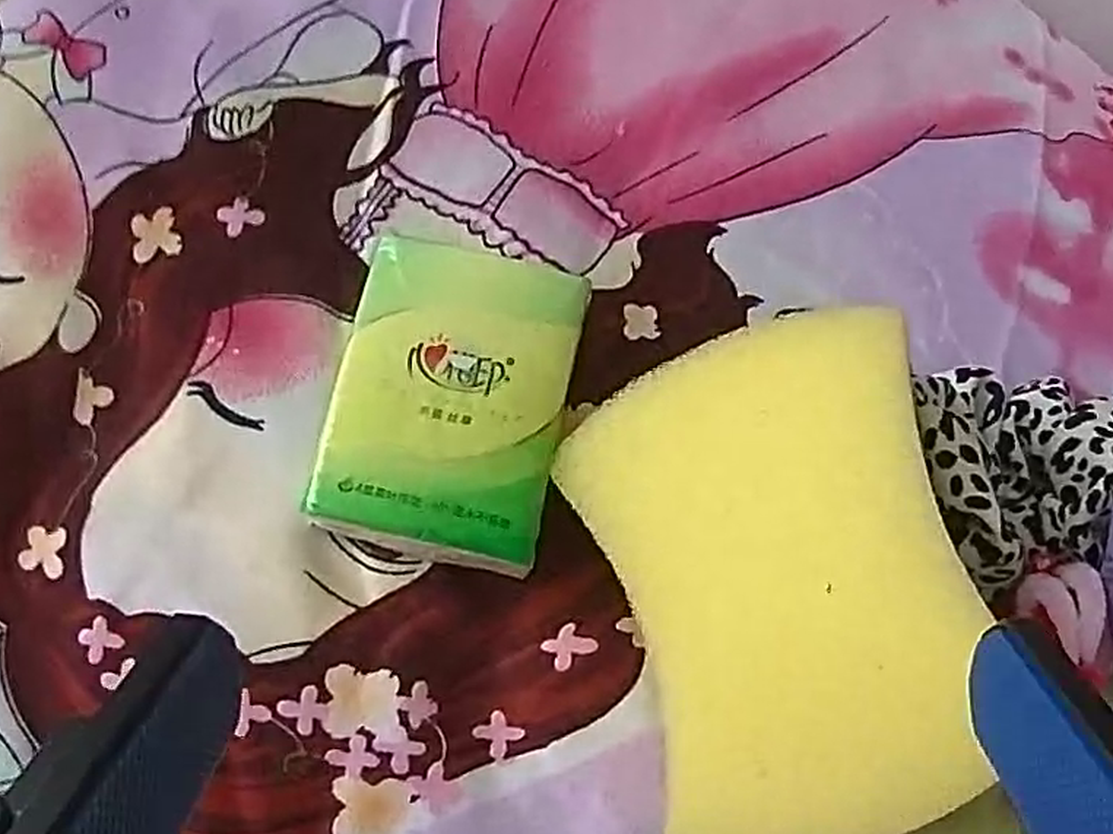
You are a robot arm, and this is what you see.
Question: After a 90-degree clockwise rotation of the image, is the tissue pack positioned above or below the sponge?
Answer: Above.

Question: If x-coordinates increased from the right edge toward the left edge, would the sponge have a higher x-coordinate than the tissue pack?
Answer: No.

